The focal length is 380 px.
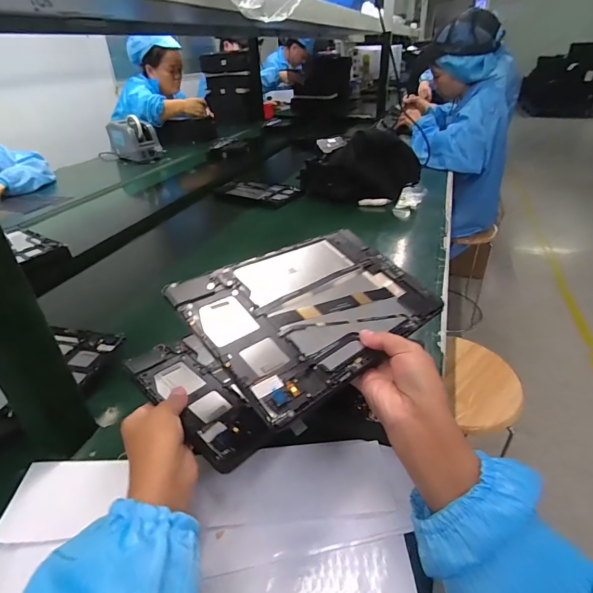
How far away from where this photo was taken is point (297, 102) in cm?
215.1

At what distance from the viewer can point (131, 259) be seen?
726mm

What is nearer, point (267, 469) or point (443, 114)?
point (267, 469)

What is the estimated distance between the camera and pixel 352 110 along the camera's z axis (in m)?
2.648

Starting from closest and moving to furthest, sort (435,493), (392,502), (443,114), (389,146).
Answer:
(435,493), (392,502), (389,146), (443,114)

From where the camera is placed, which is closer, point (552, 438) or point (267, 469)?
point (267, 469)

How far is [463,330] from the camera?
5.788ft

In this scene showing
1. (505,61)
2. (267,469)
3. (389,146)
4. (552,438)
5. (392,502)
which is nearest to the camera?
(392,502)

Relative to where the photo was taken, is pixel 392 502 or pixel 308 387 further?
pixel 392 502

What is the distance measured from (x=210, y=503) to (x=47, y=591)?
0.481 feet

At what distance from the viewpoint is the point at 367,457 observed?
0.369 meters

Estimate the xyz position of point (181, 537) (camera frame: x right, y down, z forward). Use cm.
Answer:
(-7.3, 15.3, 24.0)

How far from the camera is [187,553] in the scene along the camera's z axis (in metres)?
0.237

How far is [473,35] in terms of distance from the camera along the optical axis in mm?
1197

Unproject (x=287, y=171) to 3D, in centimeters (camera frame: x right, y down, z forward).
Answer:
(-4.8, -66.2, 199.6)

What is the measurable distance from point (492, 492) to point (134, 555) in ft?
0.724

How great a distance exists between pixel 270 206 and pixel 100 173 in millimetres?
1007

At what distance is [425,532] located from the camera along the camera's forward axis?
0.838 ft

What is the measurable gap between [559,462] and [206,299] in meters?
1.288

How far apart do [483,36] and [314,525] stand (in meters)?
1.467

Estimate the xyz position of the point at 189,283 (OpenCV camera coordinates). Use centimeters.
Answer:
(-9.1, -1.1, 32.0)

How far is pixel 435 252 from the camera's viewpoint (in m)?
0.746

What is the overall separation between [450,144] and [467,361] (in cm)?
68.0
